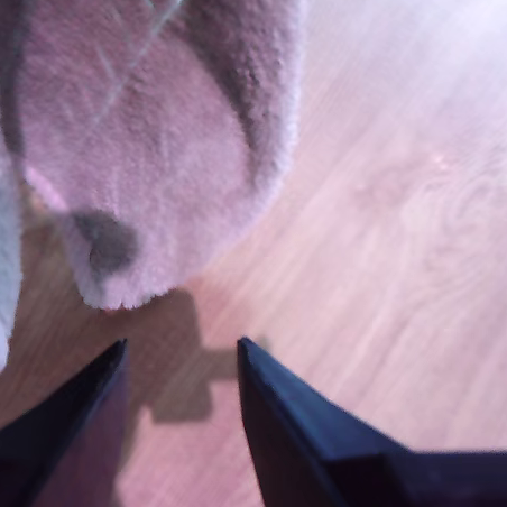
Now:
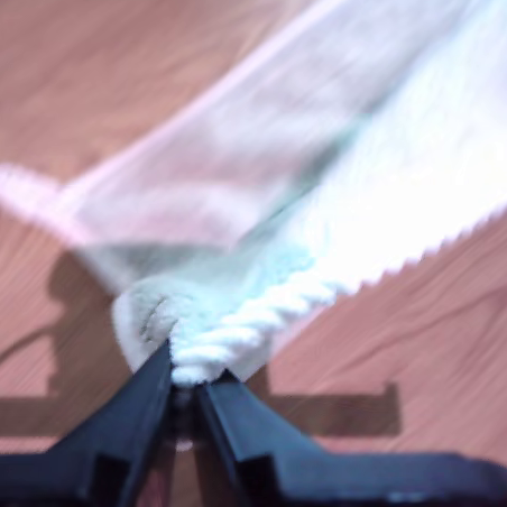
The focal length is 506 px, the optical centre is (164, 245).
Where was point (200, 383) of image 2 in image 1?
on the gripper
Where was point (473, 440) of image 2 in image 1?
out of view
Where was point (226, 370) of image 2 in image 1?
on the gripper
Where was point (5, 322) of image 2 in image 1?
out of view
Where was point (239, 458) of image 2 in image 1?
on the gripper
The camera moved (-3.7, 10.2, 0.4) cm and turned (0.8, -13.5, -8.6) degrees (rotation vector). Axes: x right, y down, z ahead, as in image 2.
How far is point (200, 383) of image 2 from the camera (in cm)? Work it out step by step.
Match in image 1: it moves with the camera, so can't triangulate
Depth by eye ≈ 10.6 cm
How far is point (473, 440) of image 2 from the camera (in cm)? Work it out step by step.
Match in image 1: out of view, so can't triangulate
Depth by eye ≈ 20.7 cm
